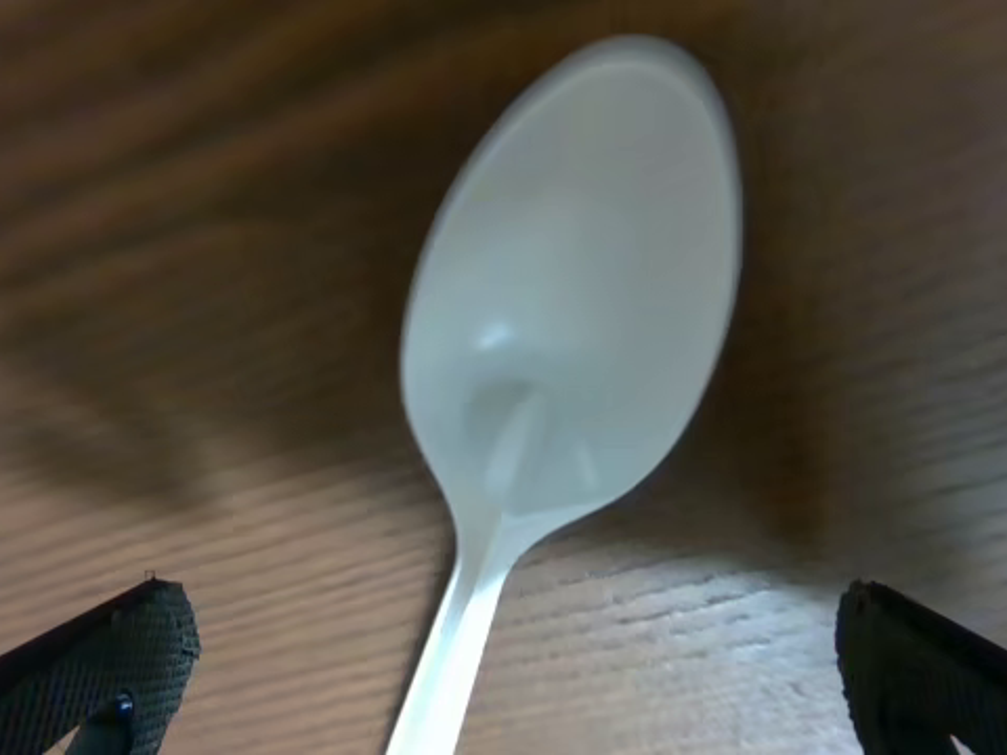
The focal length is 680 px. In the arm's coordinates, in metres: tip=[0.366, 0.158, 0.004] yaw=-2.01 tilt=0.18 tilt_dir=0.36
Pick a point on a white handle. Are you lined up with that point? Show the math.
White handle: pixel (429, 724)
Where the gripper would land: (511, 567)
Gap right in the image ≈ -0.015 m
Gap up in the image ≈ -0.037 m
Image right, in the arm's axes = (cos(yaw), sin(yaw)) = (cos(-2.01), sin(-2.01)) = (-0.425, -0.905)
Image up, in the arm's axes = (-sin(yaw), cos(yaw)) = (0.905, -0.425)
Move = gap right × image right + gap up × image up = -0.015 × (-0.425, -0.905) + (-0.037) × (0.905, -0.425) = (-0.027, 0.029) m
Target = tip + move = (0.366, 0.158) + (-0.027, 0.029) = (0.339, 0.187) m
Length of the move = √((-0.027)² + 0.029²) = 0.040 m
Lined up (within 0.02 m)? 0.040 ≥ 0.02, so no
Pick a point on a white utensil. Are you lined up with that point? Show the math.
White utensil: pixel (573, 286)
Where the gripper would land: (511, 567)
Gap right in the image ≈ 0.008 m
Gap up in the image ≈ 0.046 m
Image right, in the arm's axes = (cos(yaw), sin(yaw)) = (cos(-2.01), sin(-2.01)) = (-0.425, -0.905)
Image up, in the arm's axes = (-sin(yaw), cos(yaw)) = (0.905, -0.425)
Move = gap right × image right + gap up × image up = 0.008 × (-0.425, -0.905) + 0.046 × (0.905, -0.425) = (0.038, -0.027) m
Target = tip + move = (0.366, 0.158) + (0.038, -0.027) = (0.404, 0.131) m
Length of the move = √(0.038² + (-0.027)²) = 0.047 m
Lined up (within 0.02 m)? 0.047 ≥ 0.02, so no
